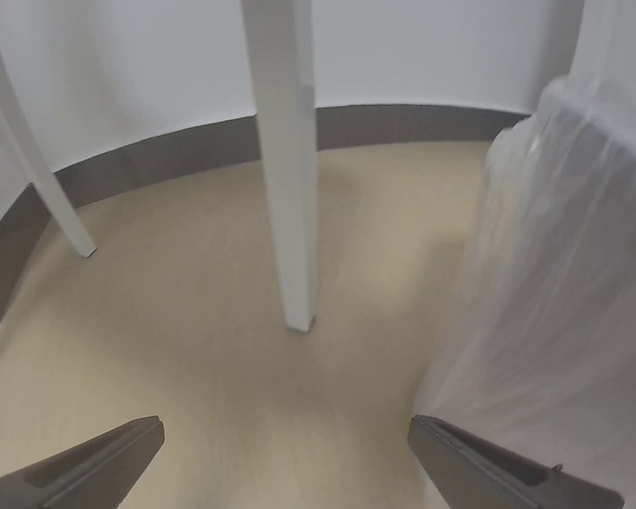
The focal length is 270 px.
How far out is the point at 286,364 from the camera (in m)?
0.248

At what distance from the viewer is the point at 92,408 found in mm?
192

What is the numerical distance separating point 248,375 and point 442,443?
0.688 feet

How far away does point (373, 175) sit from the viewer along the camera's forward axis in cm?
50.6

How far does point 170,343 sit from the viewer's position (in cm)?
25.5

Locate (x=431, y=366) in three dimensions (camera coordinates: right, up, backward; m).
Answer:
(0.114, -0.107, -0.245)

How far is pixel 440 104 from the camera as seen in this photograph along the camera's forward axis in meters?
0.580

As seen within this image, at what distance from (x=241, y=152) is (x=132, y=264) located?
12.09 inches

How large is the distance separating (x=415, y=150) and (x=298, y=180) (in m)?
0.540

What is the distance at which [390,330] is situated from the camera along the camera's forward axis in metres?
0.278

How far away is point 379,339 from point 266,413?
135 millimetres

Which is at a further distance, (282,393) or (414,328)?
(414,328)

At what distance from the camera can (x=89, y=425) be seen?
17.8cm

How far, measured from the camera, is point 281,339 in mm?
267

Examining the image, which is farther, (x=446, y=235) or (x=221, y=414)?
(x=446, y=235)

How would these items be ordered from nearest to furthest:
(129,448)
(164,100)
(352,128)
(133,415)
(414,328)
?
(129,448) → (133,415) → (414,328) → (164,100) → (352,128)

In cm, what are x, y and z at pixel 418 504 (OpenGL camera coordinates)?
(9.0, -19.6, -15.9)

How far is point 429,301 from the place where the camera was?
307mm

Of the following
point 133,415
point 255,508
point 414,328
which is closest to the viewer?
point 255,508

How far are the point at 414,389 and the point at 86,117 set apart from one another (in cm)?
64.7

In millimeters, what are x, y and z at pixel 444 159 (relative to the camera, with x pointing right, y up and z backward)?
(286, 217, -579)

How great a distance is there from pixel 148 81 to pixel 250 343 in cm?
46.6
